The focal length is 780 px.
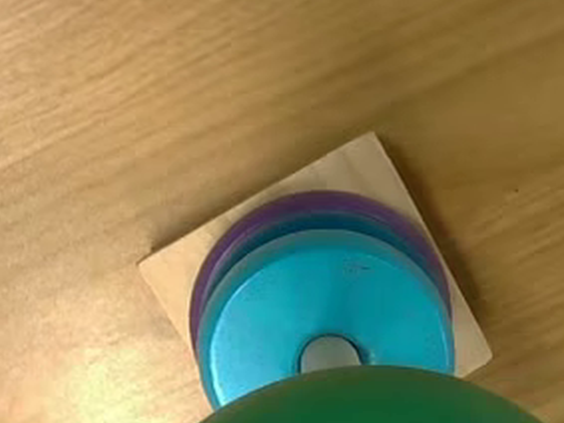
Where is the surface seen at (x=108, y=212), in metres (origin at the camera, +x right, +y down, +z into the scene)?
(-0.055, 0.001, 0.260)

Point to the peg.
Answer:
[329, 348]

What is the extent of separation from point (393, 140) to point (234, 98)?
2.08 inches

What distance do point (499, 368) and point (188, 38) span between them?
151 millimetres

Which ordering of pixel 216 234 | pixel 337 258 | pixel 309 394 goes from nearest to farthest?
pixel 309 394 < pixel 337 258 < pixel 216 234

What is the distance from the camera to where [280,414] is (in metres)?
0.069

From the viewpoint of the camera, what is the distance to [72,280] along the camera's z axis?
262 millimetres

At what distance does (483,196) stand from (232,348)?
11.6 cm

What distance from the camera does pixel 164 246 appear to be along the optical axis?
261 millimetres

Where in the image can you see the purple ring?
(200, 294)

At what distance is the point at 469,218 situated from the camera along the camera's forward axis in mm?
261

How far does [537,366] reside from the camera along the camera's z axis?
266mm

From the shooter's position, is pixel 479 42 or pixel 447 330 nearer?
pixel 447 330

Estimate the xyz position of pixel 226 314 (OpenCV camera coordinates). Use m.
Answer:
(-0.013, 0.024, 0.183)

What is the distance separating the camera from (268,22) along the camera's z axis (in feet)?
0.838

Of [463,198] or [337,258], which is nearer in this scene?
[337,258]

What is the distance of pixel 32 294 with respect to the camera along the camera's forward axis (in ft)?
0.861

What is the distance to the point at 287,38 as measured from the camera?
0.256 meters

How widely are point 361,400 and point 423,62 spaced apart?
0.667ft
